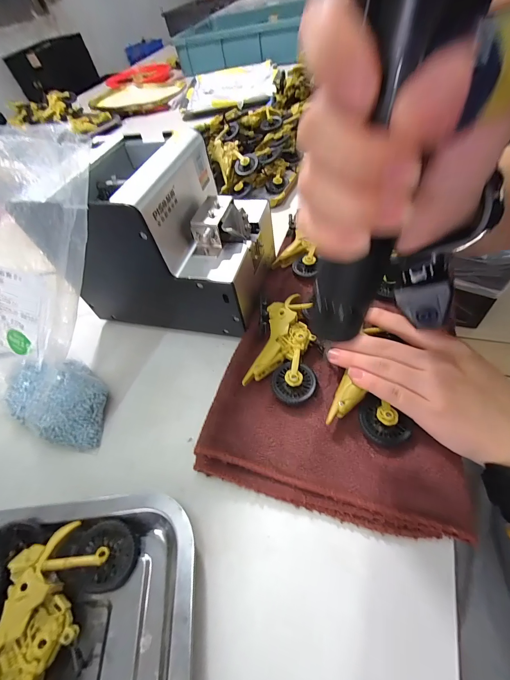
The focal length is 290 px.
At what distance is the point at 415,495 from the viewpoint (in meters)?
0.191

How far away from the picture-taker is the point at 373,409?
0.743 feet

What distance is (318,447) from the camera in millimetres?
220

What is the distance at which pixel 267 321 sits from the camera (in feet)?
0.946

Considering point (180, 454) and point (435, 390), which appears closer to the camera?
point (435, 390)

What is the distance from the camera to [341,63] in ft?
0.309

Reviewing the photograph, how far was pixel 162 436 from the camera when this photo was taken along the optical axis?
24.7 cm

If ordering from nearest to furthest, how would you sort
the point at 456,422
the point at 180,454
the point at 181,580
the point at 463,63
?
the point at 463,63, the point at 181,580, the point at 456,422, the point at 180,454

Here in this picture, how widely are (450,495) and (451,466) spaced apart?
2.0 centimetres

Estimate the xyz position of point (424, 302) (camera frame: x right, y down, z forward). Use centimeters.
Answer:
(10.6, -2.3, 18.4)

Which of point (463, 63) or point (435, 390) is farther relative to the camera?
point (435, 390)

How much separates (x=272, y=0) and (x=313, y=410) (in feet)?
5.361

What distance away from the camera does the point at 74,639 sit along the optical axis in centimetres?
16.7

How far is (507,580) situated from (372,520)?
0.204m

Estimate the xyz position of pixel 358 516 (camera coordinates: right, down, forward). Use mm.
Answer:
(67, 115, 191)

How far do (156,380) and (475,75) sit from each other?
0.905 feet

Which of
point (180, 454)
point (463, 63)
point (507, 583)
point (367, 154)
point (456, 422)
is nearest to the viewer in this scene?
point (463, 63)

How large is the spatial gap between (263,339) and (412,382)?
0.129 meters

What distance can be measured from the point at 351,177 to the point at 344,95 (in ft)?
0.082

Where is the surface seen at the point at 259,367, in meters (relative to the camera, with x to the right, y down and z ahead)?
(0.004, 0.024, 0.256)

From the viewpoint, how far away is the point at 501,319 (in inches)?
40.04

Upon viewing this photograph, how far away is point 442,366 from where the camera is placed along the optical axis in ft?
0.681

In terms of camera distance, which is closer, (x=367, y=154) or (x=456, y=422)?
(x=367, y=154)
